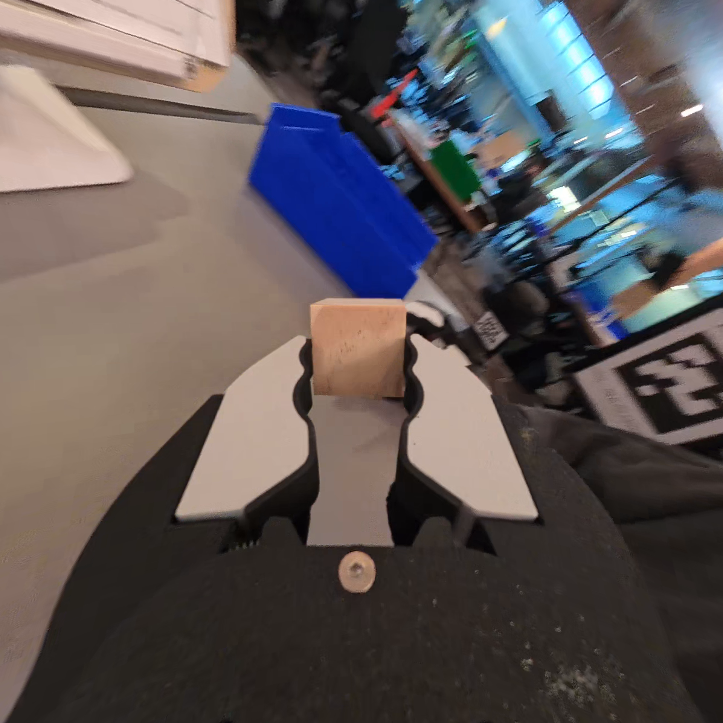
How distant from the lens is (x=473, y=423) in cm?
8.3

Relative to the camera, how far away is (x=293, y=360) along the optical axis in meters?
0.11

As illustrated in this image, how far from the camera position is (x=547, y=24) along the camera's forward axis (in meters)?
4.49

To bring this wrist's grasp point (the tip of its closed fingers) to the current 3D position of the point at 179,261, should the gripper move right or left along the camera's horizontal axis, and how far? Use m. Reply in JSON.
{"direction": "left", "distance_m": 0.178}

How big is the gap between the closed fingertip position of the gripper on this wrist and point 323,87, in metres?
2.42

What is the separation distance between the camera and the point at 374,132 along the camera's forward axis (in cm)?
209.9

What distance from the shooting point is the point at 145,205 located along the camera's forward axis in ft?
1.00

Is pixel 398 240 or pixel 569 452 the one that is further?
pixel 398 240

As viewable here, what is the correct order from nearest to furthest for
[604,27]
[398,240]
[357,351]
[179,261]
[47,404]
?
[357,351] < [47,404] < [179,261] < [398,240] < [604,27]

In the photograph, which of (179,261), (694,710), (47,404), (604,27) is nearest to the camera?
(694,710)

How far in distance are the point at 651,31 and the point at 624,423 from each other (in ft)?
19.84

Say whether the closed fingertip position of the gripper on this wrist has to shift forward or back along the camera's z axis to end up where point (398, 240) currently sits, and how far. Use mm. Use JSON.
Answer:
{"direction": "forward", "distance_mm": 454}

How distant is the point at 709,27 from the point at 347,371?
182.72 inches

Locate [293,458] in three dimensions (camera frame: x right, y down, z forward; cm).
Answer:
(-1.6, 2.3, 7.3)

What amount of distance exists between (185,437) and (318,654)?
58mm

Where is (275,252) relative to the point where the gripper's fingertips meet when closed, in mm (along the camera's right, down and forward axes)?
(-113, -135, 262)

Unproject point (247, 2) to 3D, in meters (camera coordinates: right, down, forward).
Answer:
(-0.895, -2.822, 2.382)

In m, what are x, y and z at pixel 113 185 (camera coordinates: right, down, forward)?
(-0.238, -0.169, 0.292)

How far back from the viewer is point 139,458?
8.05 inches

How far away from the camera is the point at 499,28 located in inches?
182.59

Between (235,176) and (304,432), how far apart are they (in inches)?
18.64

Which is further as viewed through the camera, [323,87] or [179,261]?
[323,87]

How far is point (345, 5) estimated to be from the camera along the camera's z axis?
2.76 meters

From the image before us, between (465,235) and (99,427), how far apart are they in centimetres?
509.6

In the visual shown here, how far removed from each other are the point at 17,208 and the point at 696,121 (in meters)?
6.86

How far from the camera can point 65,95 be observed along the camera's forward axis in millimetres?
304

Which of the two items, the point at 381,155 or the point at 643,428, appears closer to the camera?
the point at 643,428
